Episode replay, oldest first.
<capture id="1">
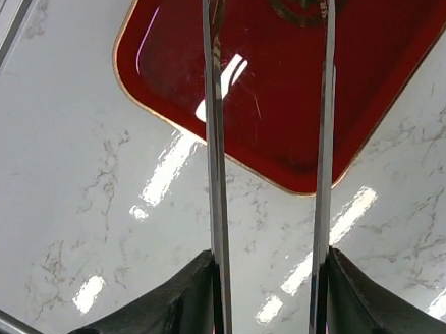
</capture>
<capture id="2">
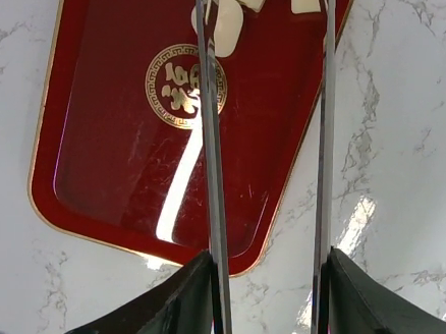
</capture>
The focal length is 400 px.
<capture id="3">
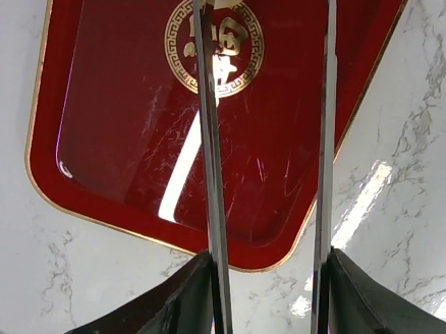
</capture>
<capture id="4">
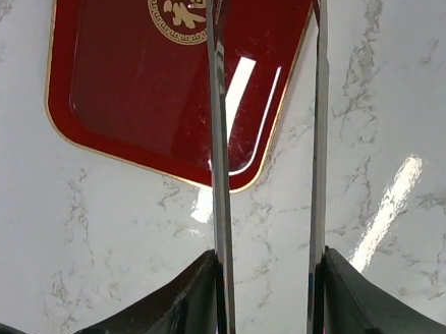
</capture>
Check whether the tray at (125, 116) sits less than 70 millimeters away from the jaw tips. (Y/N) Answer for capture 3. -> N.
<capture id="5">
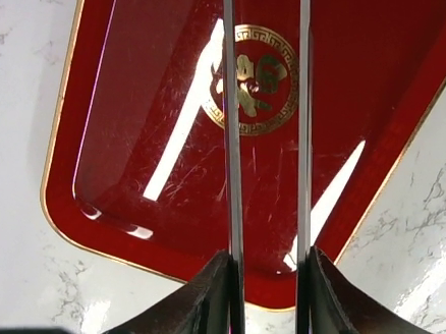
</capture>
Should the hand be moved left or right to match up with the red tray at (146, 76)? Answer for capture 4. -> left
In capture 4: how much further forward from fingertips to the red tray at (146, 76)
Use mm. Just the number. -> 183
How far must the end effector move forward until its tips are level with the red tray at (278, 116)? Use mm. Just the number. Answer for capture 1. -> 143
